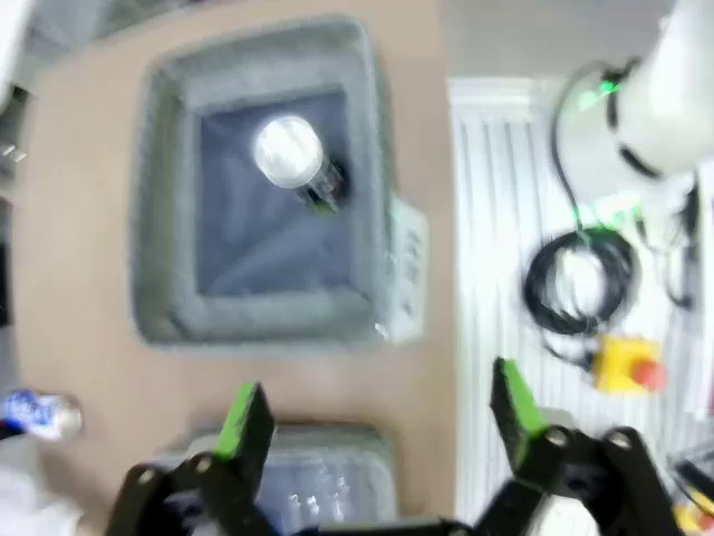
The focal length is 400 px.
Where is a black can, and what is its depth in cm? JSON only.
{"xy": [292, 156], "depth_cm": 26.6}
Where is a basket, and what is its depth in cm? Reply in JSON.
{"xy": [169, 213], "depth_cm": 37.8}
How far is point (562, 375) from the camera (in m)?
0.487
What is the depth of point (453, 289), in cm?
36.7
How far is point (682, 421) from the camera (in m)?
0.453
